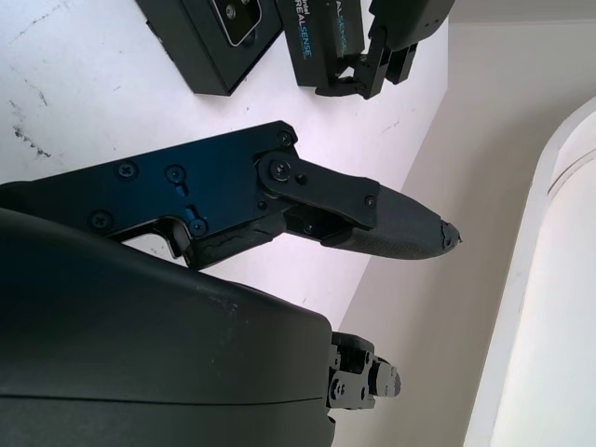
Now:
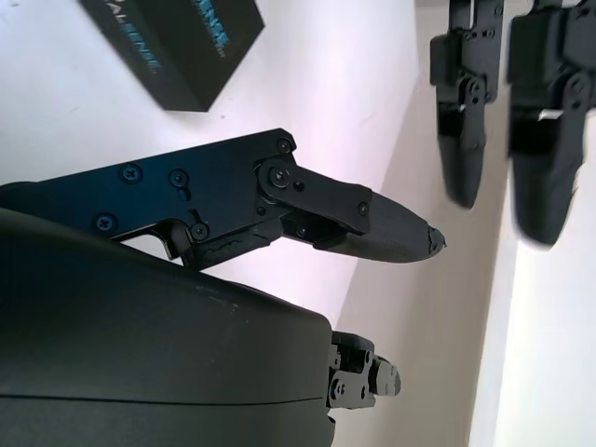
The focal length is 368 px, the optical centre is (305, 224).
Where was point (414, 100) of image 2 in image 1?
[441, 114]
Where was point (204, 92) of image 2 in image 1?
[228, 76]
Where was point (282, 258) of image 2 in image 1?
[293, 251]
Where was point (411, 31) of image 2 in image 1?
[442, 46]
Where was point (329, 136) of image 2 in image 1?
[349, 139]
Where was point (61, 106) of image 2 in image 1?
[103, 80]
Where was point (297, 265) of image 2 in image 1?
[307, 261]
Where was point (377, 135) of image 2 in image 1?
[399, 145]
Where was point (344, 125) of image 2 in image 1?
[365, 130]
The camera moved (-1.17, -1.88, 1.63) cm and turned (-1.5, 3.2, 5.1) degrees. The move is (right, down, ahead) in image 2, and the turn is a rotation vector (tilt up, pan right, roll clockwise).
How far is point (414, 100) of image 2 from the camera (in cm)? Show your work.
In image 1: (441, 114)
Lens distortion: small
Corrected for the turn = (441, 114) rotated by (1.5, -3.2, -5.1) degrees = (409, 95)
Parallax in x = 409 - 414 = -5 px, too small to triangulate
Depth by eye ≈ 108.2 cm
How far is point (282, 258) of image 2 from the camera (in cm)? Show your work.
In image 1: (293, 251)
Lens distortion: small
Corrected for the turn = (293, 251) rotated by (1.5, -3.2, -5.1) degrees = (274, 243)
Parallax in y = 243 - 258 = -15 px
Pixels from centre = 243 - 224 = 19 px
Depth = (focal length · move down - pixels from centre · move ahead) / parallax = (368 · (-1.88) - 19 · 1.63) / (-15) = (-691.84 - 30.97) / (-15) = -722.81 / (-15) = 48.2 cm
